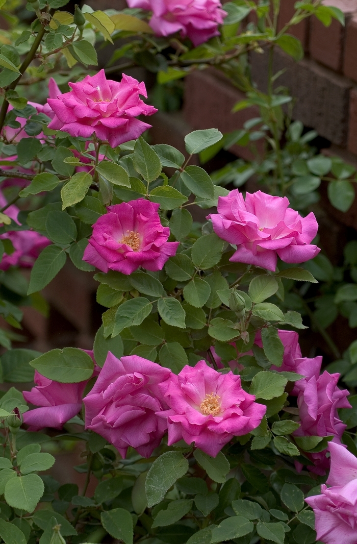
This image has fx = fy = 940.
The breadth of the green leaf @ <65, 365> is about 3 cm.
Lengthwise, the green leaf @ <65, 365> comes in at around 5 cm.
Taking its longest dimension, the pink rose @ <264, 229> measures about 9 cm.
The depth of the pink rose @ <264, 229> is 71 cm.
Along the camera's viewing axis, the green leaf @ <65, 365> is 73 cm out.
